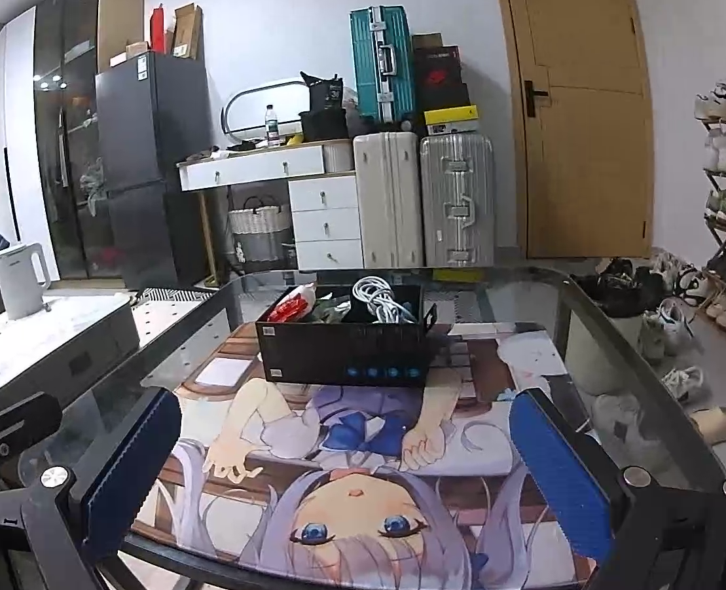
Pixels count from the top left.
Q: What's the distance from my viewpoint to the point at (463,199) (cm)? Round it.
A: The depth is 175 centimetres.
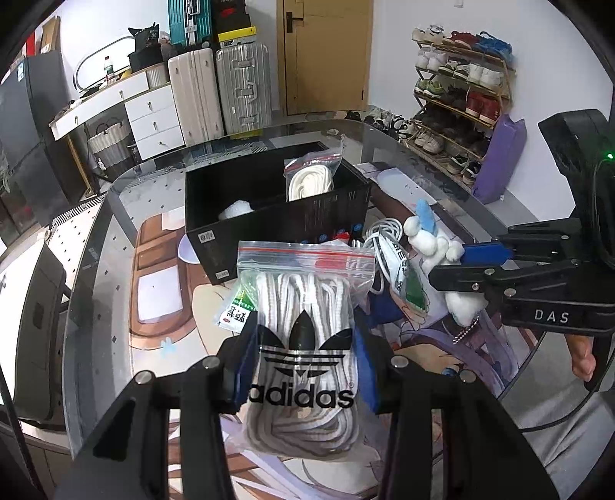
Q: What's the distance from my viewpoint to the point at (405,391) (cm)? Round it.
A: The depth is 6 centimetres.
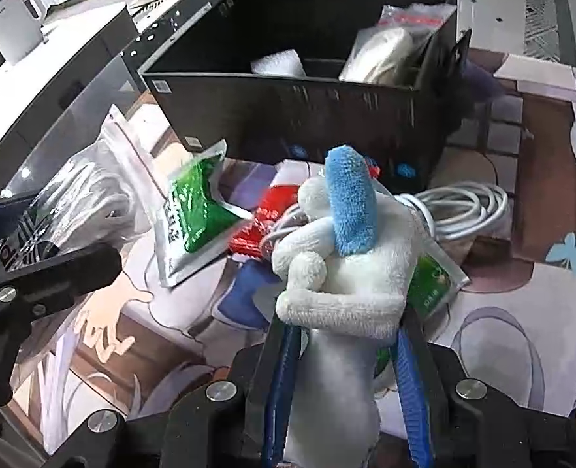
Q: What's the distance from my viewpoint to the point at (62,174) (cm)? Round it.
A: The depth is 16 centimetres.
